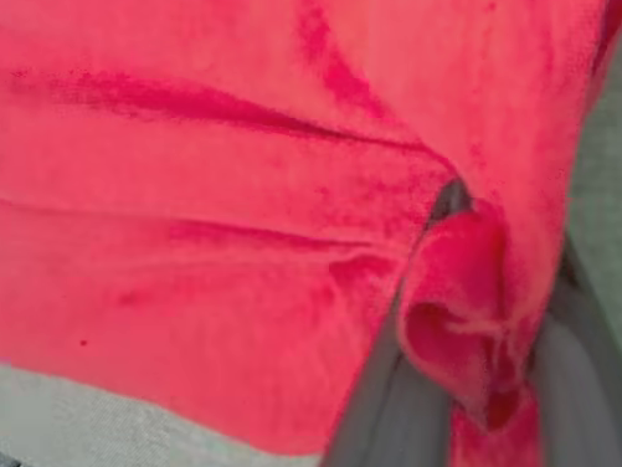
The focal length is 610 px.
**what is distance of the spot at pixel (319,168) to the camera
Use a full sentence.**
The spot at pixel (319,168) appears at a camera distance of 12.9cm.

**How far is the spot at pixel (68,61) from where the picture was taken? Use a full sentence.**
The spot at pixel (68,61) has a depth from the camera of 16.9cm.

**Say how far the spot at pixel (204,388) is from the spot at pixel (236,453). Use a full sentence.**
Between the spot at pixel (204,388) and the spot at pixel (236,453), the distance is 2.8cm.

**From the viewpoint of this shot, is the spot at pixel (236,453) under 12cm away? Answer yes or no.**
No.

